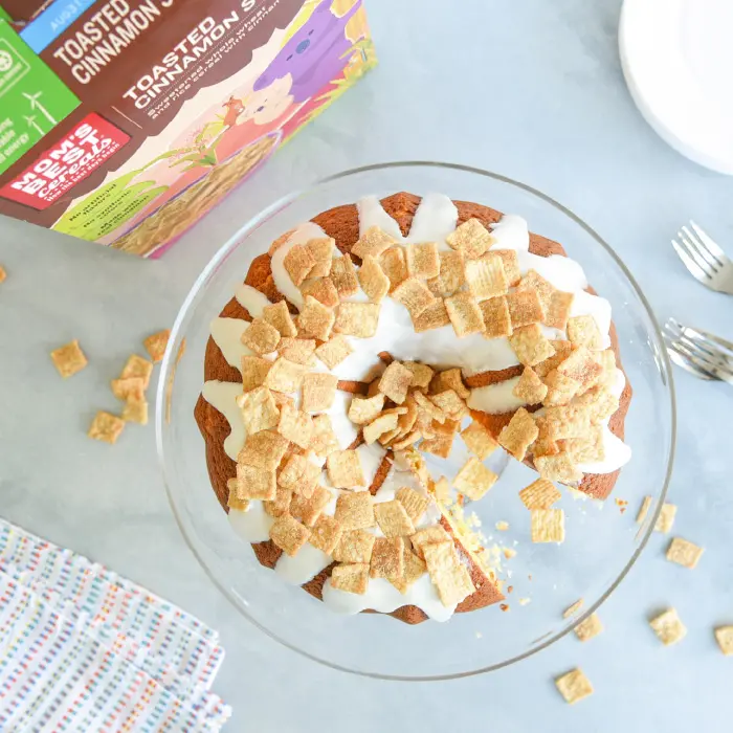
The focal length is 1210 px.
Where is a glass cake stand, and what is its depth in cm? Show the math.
Position in the image: (533, 564)
Endpoints: (169, 347), (638, 552)
Apparent size = √((638 − 169)² + (552 − 347)²) = 512 px
Actual size ≈ 30.9 cm
Depth = focal length × actual size / apparent size = 1210 × 30.9 / 512 = 73.0 cm
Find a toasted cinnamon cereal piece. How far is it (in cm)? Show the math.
Position in the image: (263, 450)
Endpoints: (237, 459), (287, 443)
Apparent size = √((287 − 237)² + (459 − 443)²) = 52 px
Actual size ≈ 2.8 cm
Depth = focal length × actual size / apparent size = 1210 × 2.8 / 52 = 65.2 cm
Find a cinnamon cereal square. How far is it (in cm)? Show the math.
Position in the image: (518, 434)
Endpoints: (512, 454), (526, 411)
Apparent size = √((526 − 512)² + (454 − 411)²) = 45 px
Actual size ≈ 2.4 cm
Depth = focal length × actual size / apparent size = 1210 × 2.4 / 45 = 64.5 cm
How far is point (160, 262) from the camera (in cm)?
78.6
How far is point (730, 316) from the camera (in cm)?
77.3
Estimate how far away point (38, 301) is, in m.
0.793
